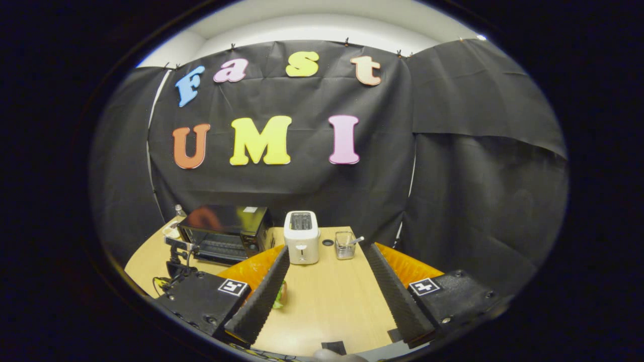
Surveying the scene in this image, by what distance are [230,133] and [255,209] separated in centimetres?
53.1

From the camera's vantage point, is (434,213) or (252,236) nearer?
(252,236)

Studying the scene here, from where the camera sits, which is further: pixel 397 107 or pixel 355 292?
pixel 397 107

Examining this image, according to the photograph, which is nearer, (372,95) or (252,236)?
(252,236)

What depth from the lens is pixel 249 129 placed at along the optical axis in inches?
31.21

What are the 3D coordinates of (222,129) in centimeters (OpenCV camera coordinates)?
(-58.8, -35.8, 75.6)

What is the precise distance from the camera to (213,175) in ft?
2.58

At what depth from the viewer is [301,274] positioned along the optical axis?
488 mm

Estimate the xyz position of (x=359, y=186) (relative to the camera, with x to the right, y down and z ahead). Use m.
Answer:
(0.205, 0.013, 0.902)

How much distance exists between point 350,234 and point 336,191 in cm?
29.7

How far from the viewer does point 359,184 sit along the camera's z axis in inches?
35.46

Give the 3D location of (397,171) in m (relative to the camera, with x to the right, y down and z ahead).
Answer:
(0.447, -0.090, 0.912)

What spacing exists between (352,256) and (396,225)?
0.56 metres

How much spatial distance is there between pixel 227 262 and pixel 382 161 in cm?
95.9

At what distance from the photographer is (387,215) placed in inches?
37.91

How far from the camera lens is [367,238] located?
971mm

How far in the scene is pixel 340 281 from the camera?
0.45 metres

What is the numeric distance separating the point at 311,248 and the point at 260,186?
0.50 metres

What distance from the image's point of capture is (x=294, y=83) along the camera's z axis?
0.76 m

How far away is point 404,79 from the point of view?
80.3 cm

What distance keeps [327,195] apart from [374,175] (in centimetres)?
30.4
